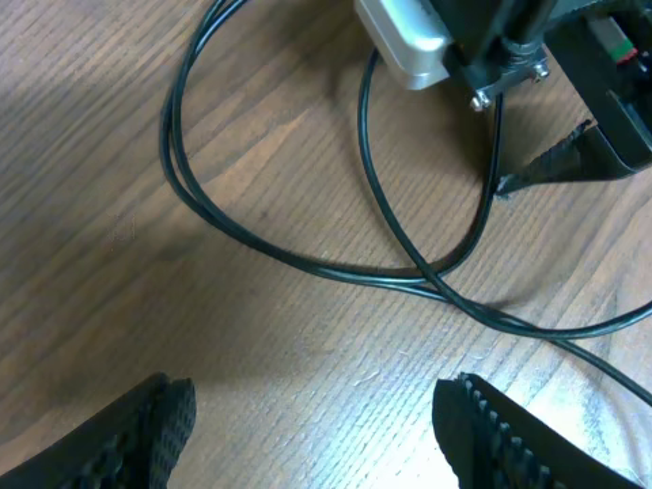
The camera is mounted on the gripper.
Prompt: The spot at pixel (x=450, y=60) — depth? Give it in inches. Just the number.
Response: 5.1

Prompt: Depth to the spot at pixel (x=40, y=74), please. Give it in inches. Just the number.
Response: 9.0

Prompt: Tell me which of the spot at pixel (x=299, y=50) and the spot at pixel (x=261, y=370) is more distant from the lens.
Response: spot at pixel (x=299, y=50)

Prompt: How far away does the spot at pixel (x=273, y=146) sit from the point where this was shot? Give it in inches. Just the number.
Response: 9.0

